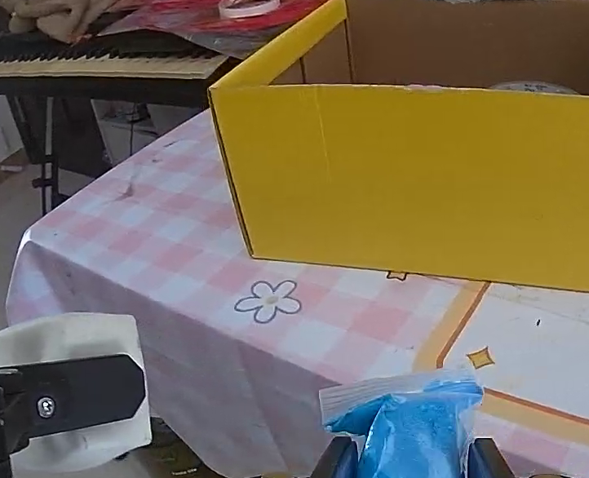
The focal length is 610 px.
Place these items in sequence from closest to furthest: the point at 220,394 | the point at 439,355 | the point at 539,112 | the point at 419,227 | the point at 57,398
1. the point at 57,398
2. the point at 539,112
3. the point at 439,355
4. the point at 419,227
5. the point at 220,394

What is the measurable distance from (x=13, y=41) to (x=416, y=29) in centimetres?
103.2

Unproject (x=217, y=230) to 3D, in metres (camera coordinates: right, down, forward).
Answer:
(-0.055, -0.007, 0.433)

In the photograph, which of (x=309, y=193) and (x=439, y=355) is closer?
(x=439, y=355)

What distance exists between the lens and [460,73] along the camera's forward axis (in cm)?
47.6

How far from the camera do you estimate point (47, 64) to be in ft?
3.17

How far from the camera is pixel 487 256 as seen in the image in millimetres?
323

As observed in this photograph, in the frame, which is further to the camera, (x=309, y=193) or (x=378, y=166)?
(x=309, y=193)

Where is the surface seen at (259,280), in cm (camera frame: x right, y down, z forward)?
(-2.1, 2.5, 37.4)

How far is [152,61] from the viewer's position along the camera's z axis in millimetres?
794

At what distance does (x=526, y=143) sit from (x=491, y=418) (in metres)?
0.13

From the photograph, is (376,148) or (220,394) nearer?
(376,148)

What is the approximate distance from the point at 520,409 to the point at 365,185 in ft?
0.47

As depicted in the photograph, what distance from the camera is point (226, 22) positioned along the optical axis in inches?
28.57

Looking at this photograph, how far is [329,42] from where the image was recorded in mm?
466

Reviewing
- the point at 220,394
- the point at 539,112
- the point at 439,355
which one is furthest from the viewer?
the point at 220,394

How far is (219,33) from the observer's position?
0.70 metres

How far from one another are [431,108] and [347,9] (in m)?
0.24

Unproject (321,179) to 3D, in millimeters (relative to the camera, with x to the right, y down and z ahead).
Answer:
(14, -33, 336)

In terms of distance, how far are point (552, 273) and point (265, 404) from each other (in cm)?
18.1

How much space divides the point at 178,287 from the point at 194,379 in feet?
0.21

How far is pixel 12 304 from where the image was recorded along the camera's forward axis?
53.2 cm

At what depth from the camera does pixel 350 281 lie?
1.174 ft
